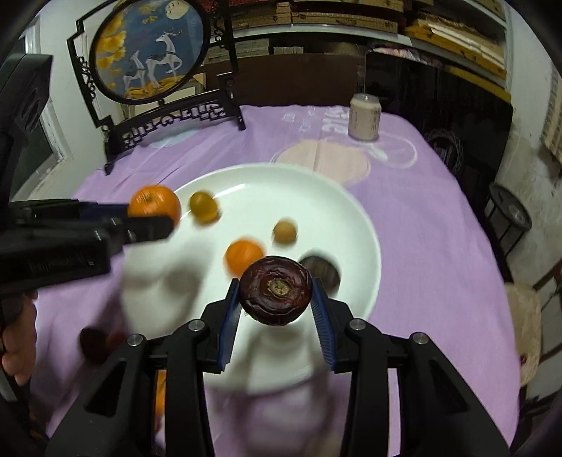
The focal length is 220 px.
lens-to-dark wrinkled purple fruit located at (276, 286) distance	108 millimetres
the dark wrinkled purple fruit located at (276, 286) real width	37 millimetres
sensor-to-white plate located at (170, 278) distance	204 millimetres
